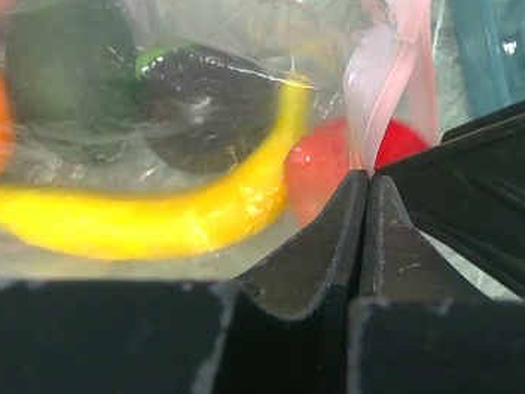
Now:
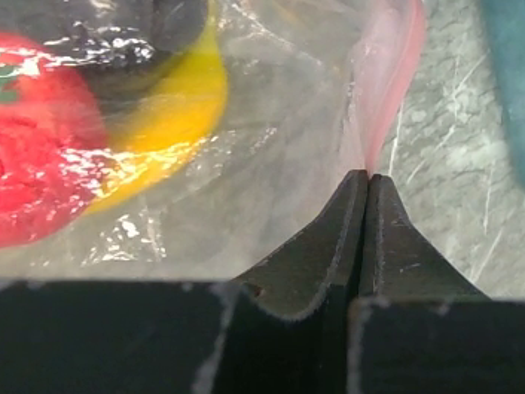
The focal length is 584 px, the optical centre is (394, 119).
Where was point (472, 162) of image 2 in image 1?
hidden
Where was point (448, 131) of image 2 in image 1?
hidden
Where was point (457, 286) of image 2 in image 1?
on the gripper
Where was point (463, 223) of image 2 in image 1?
hidden
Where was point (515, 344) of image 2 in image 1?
on the gripper
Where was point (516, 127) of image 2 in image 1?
hidden
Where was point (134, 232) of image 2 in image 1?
hidden
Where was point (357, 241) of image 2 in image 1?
on the gripper
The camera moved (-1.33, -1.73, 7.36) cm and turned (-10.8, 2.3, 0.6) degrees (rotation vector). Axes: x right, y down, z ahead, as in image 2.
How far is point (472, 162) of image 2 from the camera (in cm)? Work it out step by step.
In image 1: hidden, so can't triangulate
Depth ≈ 36.0 cm
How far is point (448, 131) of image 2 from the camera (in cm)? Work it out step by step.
In image 1: hidden, so can't triangulate
Depth ≈ 34.8 cm
